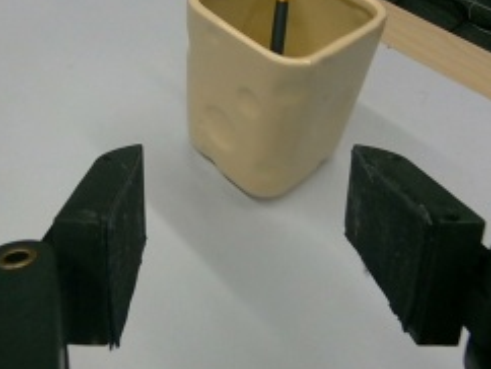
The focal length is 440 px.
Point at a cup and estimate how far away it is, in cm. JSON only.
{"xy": [268, 100], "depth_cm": 20.7}
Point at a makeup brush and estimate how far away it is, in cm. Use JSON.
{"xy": [281, 17], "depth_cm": 25.3}
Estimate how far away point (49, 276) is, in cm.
6.3
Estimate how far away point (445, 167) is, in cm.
29.7
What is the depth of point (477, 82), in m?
0.40
